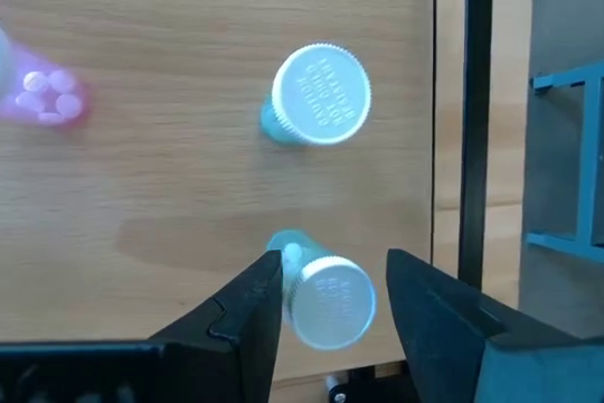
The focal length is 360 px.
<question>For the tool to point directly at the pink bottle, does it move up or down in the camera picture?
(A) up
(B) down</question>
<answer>(A) up</answer>
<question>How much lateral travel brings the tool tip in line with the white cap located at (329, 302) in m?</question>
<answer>0.004 m left</answer>
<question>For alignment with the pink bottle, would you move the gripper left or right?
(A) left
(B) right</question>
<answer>(A) left</answer>
